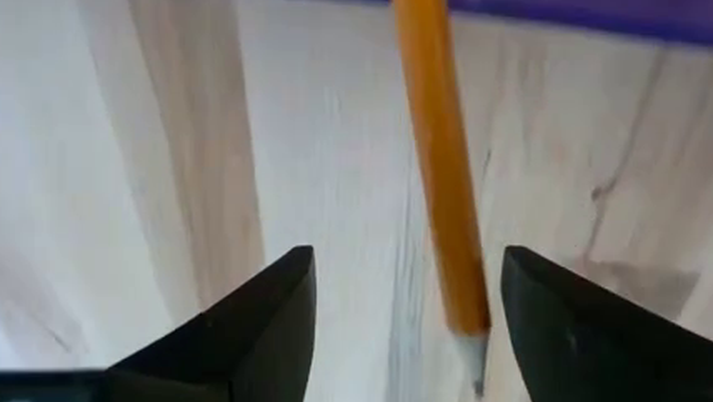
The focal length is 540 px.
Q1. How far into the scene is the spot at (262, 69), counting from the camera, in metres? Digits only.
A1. 0.139

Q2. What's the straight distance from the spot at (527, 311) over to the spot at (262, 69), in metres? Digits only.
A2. 0.088

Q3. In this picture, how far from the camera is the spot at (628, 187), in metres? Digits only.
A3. 0.140

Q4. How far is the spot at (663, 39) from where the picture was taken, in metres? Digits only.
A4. 0.114

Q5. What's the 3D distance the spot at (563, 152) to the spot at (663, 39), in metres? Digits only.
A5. 0.035

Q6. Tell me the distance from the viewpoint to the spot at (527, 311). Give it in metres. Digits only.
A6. 0.093

